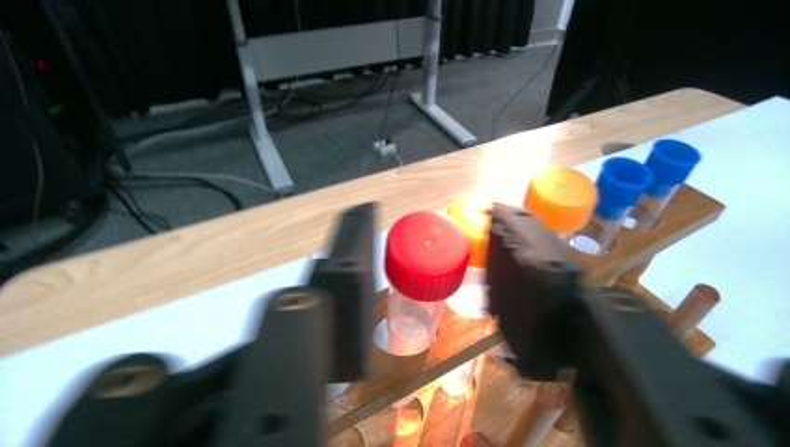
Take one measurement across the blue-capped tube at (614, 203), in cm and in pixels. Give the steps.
True span ≈ 3.9 cm
Edges: (593, 254), (632, 161)
Span in pixels = √((632 − 593)² + (254 − 161)²) = 101 px
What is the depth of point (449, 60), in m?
2.34
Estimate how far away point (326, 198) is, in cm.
36.1
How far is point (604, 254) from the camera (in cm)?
16.3
